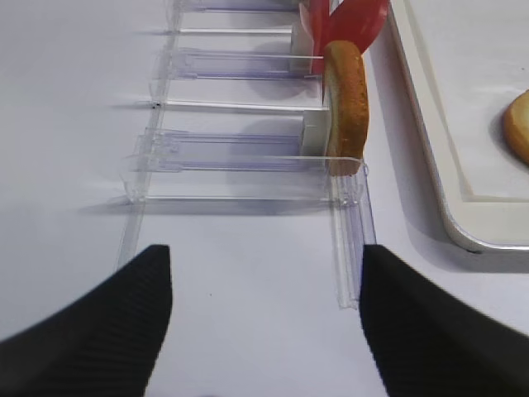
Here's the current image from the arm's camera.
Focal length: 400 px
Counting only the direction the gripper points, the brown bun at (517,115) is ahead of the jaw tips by 24.4 cm.
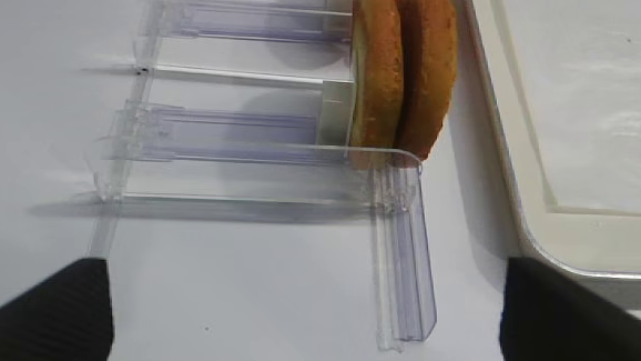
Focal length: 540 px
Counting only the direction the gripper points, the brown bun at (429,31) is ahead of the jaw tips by 16.6 cm.
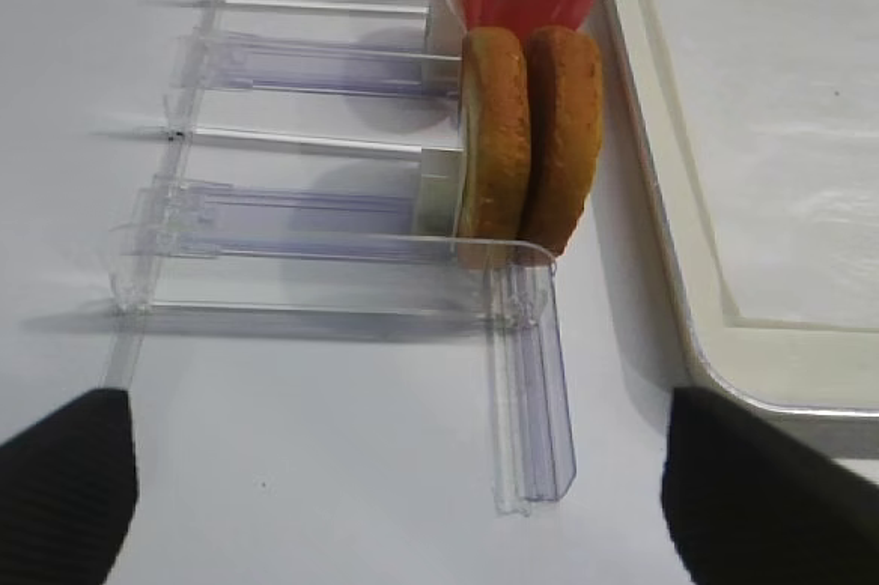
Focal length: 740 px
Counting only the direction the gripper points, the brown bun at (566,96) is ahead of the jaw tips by 16.2 cm.
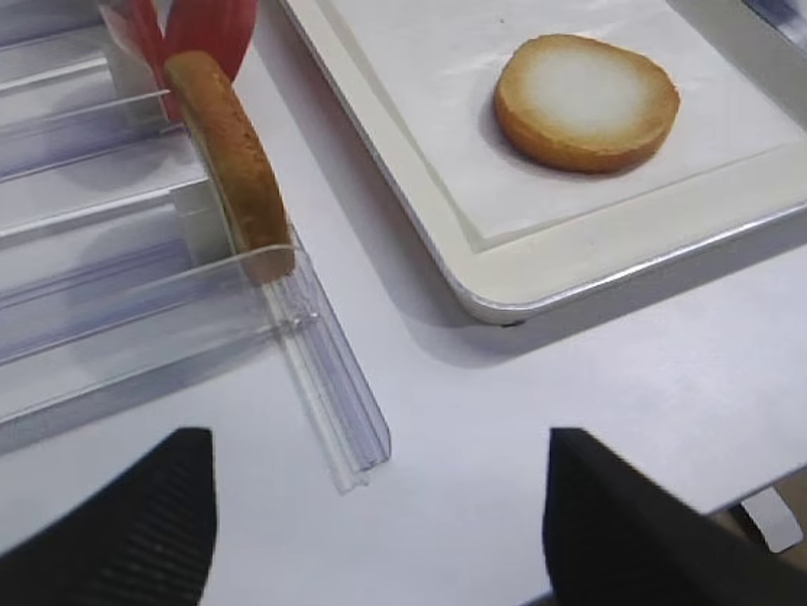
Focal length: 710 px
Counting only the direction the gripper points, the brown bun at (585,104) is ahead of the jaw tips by 29.6 cm.
